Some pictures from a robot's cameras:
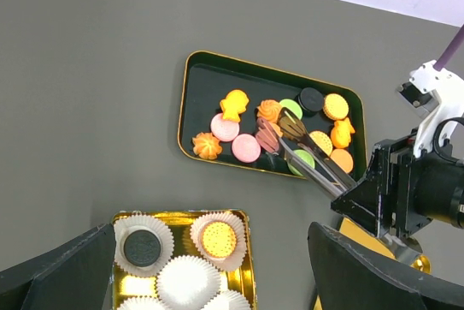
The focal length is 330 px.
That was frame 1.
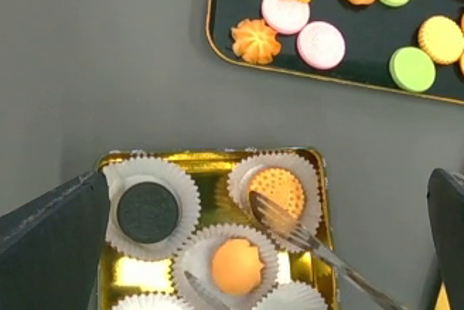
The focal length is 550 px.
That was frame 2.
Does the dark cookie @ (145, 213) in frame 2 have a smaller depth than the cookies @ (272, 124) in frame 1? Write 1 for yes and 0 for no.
1

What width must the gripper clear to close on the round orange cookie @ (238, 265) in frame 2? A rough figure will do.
approximately 4 cm

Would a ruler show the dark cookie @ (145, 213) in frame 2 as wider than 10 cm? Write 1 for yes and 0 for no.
0

